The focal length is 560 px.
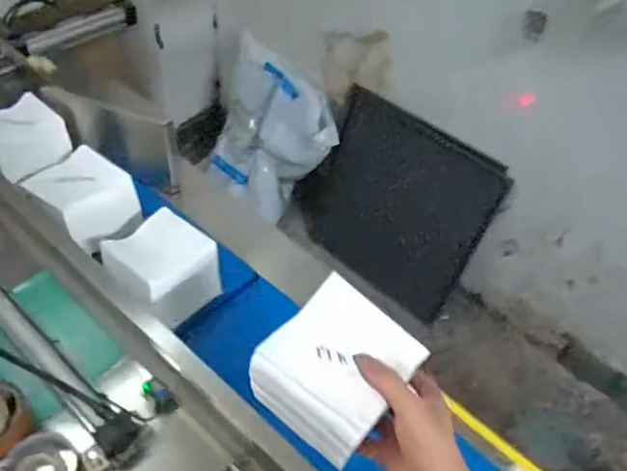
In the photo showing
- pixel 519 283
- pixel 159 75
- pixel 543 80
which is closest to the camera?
pixel 543 80

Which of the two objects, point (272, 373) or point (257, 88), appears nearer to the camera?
point (272, 373)

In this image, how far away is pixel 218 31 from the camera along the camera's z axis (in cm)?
181.3

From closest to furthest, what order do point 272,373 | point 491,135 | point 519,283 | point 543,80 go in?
point 272,373 → point 543,80 → point 491,135 → point 519,283

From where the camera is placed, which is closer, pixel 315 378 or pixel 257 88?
pixel 315 378

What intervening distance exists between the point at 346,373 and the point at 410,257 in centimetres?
131.5

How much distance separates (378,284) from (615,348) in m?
0.707

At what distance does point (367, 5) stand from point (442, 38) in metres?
0.238

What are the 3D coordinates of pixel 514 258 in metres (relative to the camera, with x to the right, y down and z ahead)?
(0.581, 0.065, 1.625)

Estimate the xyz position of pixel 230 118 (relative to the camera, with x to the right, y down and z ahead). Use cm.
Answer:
(-27.4, -38.5, 184.7)

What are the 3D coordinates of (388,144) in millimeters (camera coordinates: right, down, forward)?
(222, -270, 1668)

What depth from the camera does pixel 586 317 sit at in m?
1.561

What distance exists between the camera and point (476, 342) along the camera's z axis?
173.7cm

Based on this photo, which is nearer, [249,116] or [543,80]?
[543,80]

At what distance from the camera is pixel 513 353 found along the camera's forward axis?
1671 mm

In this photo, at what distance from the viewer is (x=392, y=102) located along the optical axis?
1.606 meters

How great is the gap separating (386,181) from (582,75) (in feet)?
2.102

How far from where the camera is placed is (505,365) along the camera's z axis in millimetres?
1688

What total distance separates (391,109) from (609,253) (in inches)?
27.37

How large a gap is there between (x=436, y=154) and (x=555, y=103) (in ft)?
1.229

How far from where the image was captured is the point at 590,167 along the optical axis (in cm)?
134.5

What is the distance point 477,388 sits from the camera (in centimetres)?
173.4

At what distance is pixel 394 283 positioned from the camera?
6.027 feet
